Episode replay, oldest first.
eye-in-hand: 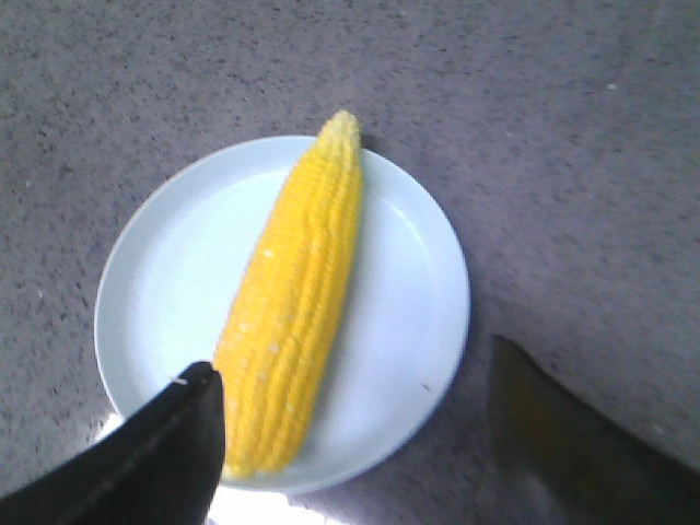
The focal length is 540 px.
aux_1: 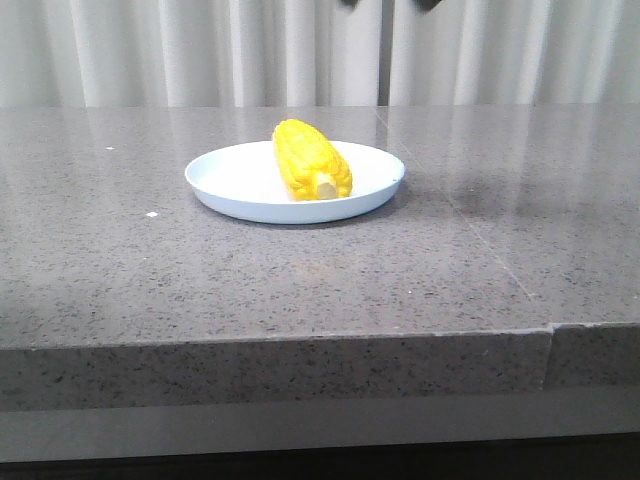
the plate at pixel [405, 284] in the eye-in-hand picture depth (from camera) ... 278 mm
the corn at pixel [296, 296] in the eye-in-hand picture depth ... 235 mm
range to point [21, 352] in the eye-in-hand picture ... 285 mm
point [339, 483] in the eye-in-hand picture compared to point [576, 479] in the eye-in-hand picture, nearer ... point [576, 479] in the eye-in-hand picture
